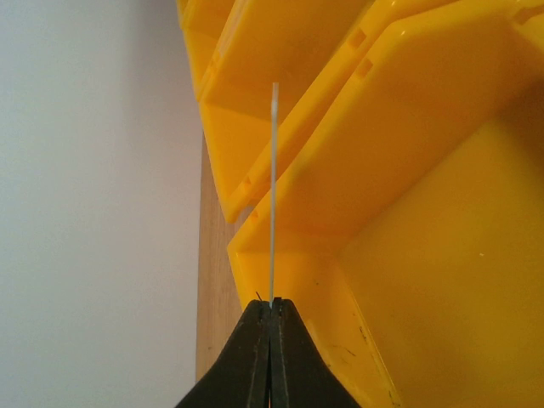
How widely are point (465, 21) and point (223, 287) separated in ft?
1.048

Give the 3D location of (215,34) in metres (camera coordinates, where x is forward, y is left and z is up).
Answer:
(0.334, 0.054, 0.169)

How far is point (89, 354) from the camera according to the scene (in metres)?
0.350

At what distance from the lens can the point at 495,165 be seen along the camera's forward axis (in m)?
0.149

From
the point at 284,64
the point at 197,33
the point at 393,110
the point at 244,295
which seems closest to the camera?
the point at 393,110

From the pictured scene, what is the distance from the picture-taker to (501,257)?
0.143 metres

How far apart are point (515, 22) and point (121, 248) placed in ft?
1.295

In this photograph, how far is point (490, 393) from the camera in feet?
0.460

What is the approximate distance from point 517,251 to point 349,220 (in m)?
0.080

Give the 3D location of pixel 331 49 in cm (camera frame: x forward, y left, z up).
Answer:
(24.7, -4.7, 11.3)

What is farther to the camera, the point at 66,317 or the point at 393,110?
the point at 66,317

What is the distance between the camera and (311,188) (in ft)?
0.519

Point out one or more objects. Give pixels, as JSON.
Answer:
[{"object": "card", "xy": [273, 187]}]

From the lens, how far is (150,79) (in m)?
0.451

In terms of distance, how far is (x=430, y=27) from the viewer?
0.109 meters

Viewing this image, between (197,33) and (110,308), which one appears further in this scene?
(110,308)

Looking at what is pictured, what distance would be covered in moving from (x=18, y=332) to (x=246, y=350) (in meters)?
0.364

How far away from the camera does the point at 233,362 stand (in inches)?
2.43
